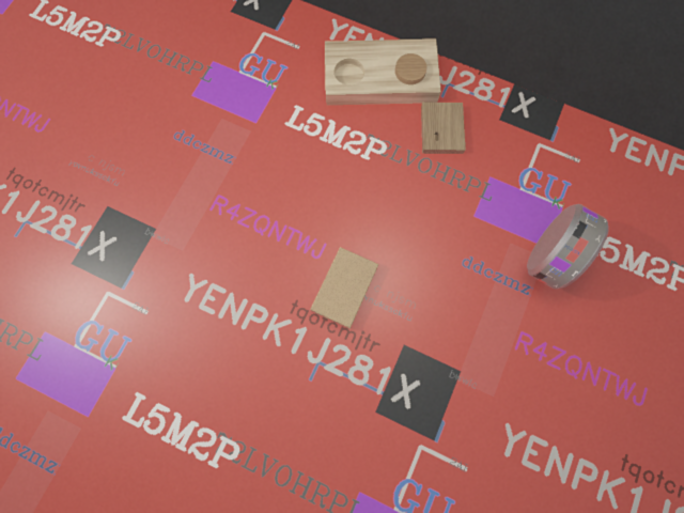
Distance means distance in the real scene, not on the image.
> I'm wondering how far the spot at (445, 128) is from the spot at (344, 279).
roughly 215 mm
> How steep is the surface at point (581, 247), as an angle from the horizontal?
roughly 18°
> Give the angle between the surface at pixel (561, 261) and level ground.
roughly 46°
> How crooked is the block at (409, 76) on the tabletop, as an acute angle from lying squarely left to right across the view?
roughly 2°
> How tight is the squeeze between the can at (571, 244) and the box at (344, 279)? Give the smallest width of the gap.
roughly 154 mm
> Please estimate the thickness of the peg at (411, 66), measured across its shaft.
roughly 37 mm
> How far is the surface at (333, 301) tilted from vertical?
roughly 90°
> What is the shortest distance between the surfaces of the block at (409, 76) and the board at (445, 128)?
roughly 5 mm
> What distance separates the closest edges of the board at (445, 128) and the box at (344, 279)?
roughly 147 mm
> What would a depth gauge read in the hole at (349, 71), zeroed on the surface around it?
roughly 11 mm
